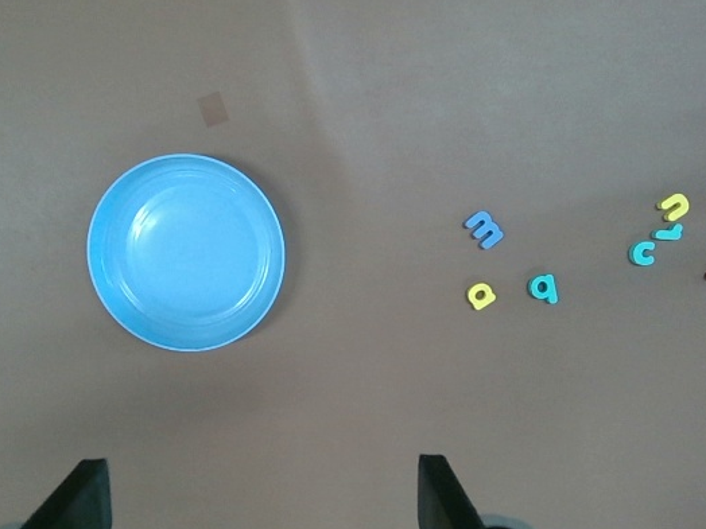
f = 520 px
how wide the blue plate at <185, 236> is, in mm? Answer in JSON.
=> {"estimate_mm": 195}
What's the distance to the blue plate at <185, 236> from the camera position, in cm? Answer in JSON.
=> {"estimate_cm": 53.5}
